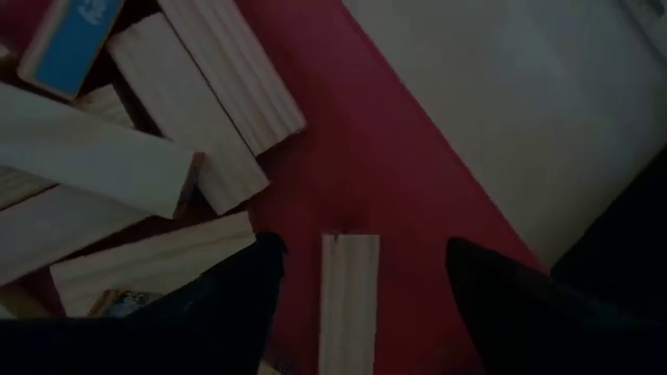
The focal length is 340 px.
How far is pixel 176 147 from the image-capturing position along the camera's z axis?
0.120 m

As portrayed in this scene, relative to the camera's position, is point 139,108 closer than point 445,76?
Yes

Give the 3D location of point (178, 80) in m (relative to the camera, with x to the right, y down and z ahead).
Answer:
(-0.061, -0.042, 0.130)

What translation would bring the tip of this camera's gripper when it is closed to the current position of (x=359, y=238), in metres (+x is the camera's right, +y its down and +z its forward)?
(0.000, 0.002, 0.038)

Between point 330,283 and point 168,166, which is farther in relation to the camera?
point 330,283

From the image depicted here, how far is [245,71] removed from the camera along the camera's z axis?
13.2cm

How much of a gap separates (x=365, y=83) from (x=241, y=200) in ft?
0.249

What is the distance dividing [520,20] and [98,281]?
0.717ft

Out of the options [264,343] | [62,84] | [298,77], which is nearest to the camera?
[264,343]

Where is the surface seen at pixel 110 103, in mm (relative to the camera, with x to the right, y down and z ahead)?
(-85, -33, 127)

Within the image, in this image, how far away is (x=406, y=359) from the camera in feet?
0.560

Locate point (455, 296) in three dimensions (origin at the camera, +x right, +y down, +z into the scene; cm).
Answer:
(3.6, 3.2, 10.0)

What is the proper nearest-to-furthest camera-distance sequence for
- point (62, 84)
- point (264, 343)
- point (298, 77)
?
point (264, 343) < point (62, 84) < point (298, 77)

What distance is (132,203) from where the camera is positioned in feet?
0.394

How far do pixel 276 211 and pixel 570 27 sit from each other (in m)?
0.170

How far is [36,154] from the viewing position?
112 mm

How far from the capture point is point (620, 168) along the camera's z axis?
0.585 ft

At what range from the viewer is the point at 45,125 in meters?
0.112

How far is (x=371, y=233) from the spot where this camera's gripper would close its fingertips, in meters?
0.053

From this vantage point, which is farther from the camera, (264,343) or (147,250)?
(147,250)

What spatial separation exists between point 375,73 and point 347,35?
0.021 metres

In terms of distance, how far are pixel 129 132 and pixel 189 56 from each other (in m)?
0.037

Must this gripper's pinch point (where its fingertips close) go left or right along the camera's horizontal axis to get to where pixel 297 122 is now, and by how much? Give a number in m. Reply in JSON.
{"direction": "left", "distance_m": 0.026}

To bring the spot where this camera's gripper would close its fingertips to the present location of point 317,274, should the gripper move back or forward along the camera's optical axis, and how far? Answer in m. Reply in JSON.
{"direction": "forward", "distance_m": 0.050}

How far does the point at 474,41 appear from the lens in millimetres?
160

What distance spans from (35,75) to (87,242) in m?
0.061

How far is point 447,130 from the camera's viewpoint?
163 mm
